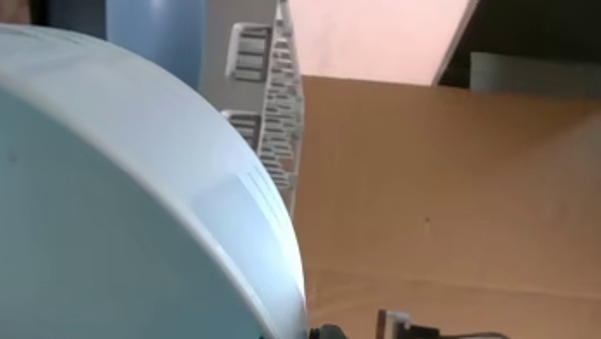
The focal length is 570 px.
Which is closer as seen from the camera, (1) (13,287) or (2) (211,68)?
(1) (13,287)

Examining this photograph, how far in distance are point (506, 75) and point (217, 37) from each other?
0.837 metres

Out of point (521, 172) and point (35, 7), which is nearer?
point (35, 7)

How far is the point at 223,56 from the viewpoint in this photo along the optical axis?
572 mm

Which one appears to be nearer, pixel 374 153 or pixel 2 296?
pixel 2 296

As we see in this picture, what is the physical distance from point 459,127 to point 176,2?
0.863 metres

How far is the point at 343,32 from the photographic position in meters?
1.013

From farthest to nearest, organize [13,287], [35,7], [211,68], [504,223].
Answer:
[504,223] → [211,68] → [35,7] → [13,287]

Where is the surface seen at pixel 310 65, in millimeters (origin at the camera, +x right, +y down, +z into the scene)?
(19, -219, 1179)

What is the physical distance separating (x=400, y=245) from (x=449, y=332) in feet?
0.633

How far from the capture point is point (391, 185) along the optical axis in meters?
1.184

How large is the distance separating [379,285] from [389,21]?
0.525 metres

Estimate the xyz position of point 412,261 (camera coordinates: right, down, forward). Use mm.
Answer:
(227, 186, 1155)

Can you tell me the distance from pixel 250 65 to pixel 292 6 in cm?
40.2

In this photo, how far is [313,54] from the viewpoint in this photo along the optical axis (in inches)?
44.31

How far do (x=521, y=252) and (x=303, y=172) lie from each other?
474 mm

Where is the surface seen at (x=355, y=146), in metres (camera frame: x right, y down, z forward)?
(0.115, -0.049, 1.199)

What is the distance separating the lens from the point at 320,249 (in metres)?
1.165

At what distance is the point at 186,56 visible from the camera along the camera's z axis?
47.5cm

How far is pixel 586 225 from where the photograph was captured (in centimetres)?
116.1

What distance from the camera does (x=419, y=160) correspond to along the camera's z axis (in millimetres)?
1192

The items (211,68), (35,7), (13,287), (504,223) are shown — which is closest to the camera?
(13,287)

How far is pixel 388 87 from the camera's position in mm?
1220
